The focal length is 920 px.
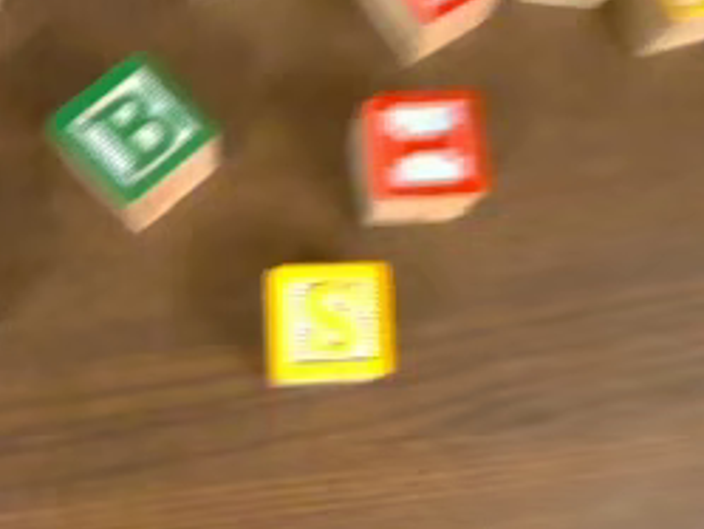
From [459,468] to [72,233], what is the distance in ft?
0.424

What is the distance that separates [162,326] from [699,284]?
168 millimetres

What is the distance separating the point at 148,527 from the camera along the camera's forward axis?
0.859 feet

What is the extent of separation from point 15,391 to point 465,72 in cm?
16.2

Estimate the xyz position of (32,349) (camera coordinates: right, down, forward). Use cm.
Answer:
(-8.5, 2.4, 26.8)

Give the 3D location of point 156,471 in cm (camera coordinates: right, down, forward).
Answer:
(-5.3, 5.8, 26.5)

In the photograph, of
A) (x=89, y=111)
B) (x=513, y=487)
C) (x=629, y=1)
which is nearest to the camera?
(x=89, y=111)

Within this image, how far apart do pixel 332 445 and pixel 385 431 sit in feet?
0.053

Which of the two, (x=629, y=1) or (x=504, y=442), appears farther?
(x=629, y=1)

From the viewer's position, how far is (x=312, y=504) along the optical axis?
267 mm

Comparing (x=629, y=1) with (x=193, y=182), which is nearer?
(x=193, y=182)

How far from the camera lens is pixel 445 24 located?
0.273 metres

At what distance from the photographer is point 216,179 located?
0.923 feet

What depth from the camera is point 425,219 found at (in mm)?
282

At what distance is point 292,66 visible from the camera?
0.953 feet

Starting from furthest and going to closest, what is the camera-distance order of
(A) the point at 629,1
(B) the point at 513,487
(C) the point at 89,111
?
1. (A) the point at 629,1
2. (B) the point at 513,487
3. (C) the point at 89,111

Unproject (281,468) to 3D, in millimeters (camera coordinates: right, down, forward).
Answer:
(-19, 58, 268)

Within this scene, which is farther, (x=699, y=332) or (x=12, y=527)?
(x=699, y=332)

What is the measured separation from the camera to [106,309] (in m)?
0.272

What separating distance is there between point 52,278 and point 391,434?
104 mm

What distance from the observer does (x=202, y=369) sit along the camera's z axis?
0.271m

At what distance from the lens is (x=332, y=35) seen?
0.293m

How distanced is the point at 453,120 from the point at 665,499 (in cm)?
13.5
